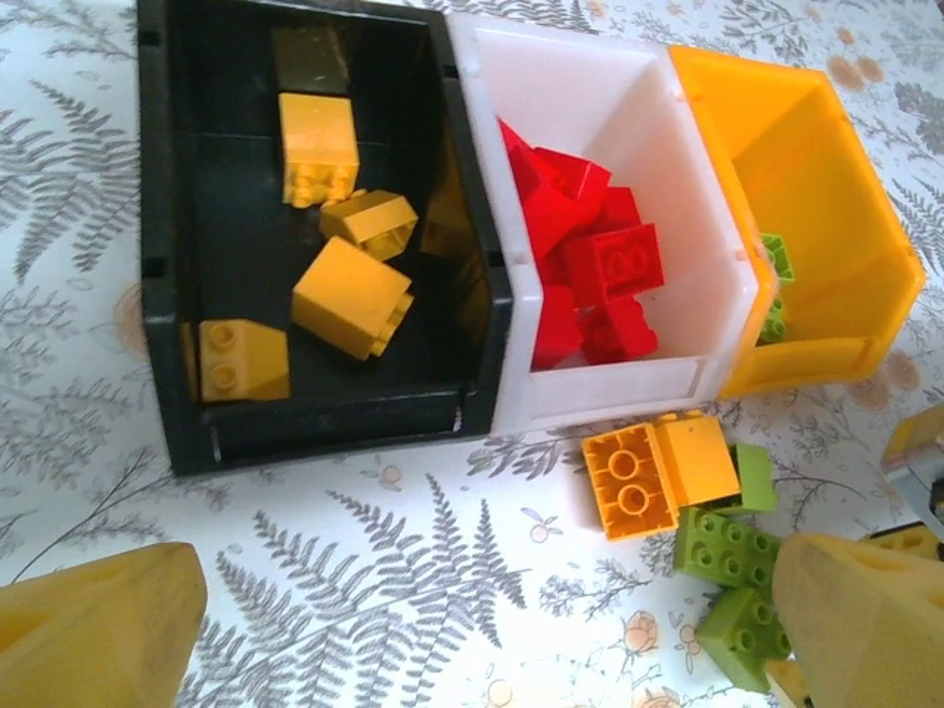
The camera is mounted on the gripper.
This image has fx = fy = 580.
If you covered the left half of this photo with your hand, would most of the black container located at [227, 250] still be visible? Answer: no
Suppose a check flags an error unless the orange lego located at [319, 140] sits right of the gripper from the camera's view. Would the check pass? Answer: no
